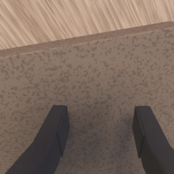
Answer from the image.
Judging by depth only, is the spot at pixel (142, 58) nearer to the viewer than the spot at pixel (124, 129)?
Yes
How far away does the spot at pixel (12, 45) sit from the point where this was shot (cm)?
Roughly 12.2 centimeters
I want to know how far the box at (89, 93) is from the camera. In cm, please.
Roughly 11.2 centimeters
